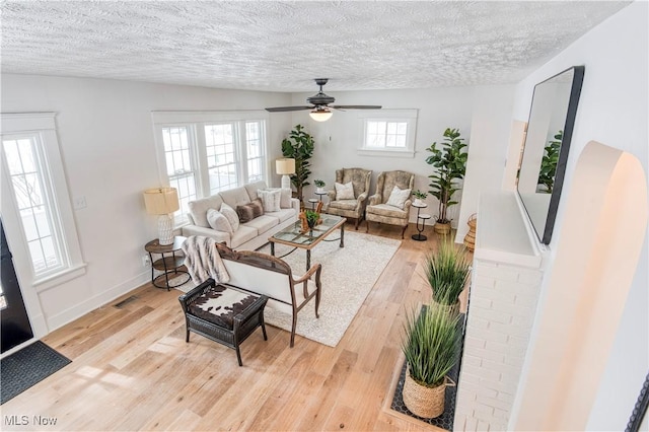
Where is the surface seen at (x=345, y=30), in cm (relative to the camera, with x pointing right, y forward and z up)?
(9, 138, 77)

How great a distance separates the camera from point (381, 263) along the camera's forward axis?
500cm

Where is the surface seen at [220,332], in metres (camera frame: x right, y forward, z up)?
(-0.94, 3.01, -1.05)

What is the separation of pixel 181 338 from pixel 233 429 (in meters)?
1.24

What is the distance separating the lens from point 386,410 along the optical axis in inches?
102

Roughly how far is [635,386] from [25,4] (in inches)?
75.2

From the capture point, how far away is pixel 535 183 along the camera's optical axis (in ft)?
7.00

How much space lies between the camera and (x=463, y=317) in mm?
3189

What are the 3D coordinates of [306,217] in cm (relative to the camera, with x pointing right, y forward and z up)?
(-26, 489, -2)

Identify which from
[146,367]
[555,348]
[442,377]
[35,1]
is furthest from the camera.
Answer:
[146,367]

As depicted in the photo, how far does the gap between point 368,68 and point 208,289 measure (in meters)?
2.56

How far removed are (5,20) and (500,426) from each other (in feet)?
10.7

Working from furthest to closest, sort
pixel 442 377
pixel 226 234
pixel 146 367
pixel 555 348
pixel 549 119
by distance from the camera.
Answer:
pixel 226 234
pixel 146 367
pixel 442 377
pixel 549 119
pixel 555 348

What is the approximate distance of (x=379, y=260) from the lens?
5.09 metres

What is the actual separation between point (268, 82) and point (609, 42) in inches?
135

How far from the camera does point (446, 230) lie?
20.0 ft

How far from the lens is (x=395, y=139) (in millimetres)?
6574

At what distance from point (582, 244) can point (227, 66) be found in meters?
2.46

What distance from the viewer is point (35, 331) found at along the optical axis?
330 centimetres

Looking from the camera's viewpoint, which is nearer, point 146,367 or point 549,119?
point 549,119

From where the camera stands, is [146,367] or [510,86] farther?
[510,86]

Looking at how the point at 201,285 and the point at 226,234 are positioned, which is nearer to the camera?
the point at 201,285

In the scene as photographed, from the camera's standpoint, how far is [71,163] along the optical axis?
345 centimetres
